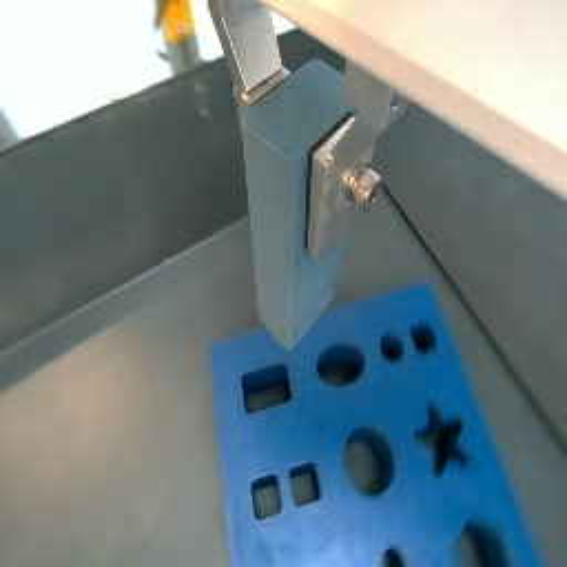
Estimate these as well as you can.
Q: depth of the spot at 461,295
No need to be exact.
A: roughly 40 cm
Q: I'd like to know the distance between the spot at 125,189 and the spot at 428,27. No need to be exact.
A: roughly 35 cm
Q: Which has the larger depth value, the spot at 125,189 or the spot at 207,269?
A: the spot at 207,269
